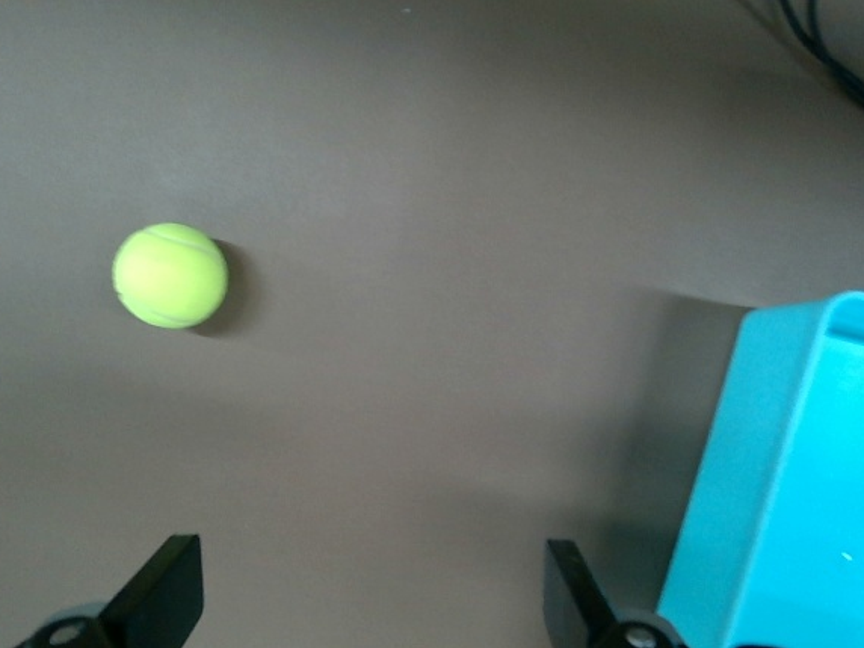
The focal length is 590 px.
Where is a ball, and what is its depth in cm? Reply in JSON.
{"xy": [169, 275], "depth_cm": 35.3}
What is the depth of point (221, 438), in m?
0.412
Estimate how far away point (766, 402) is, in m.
0.328
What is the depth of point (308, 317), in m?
0.402
